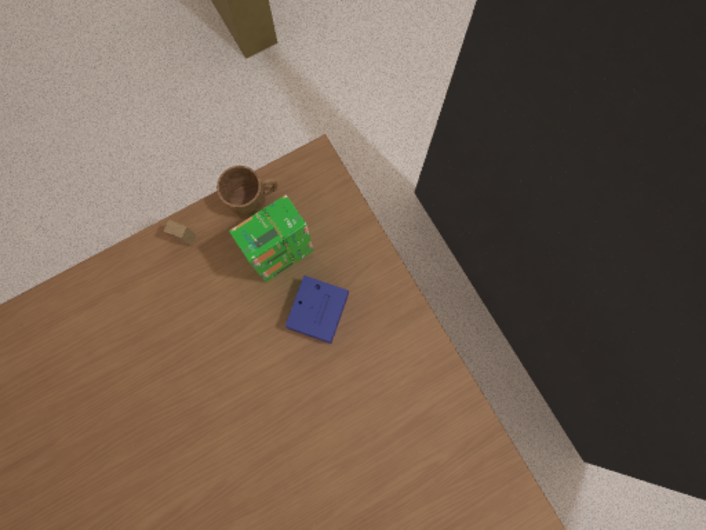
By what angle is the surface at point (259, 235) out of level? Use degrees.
0 degrees
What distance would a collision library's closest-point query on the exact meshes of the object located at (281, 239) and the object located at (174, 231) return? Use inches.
4.3 inches
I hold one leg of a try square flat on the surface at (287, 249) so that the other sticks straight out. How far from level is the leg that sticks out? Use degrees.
0 degrees
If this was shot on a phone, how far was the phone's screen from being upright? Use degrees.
77 degrees
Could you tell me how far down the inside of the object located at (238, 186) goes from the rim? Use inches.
3.2 inches
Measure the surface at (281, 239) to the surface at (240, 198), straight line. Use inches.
9.7 inches
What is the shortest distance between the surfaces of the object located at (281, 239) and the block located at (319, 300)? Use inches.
1.5 inches
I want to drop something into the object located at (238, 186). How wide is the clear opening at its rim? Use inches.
2.8 inches
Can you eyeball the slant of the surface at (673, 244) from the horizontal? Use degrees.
90 degrees
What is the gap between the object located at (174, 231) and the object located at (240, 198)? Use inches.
3.1 inches
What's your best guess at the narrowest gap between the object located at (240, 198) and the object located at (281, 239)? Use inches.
2.2 inches
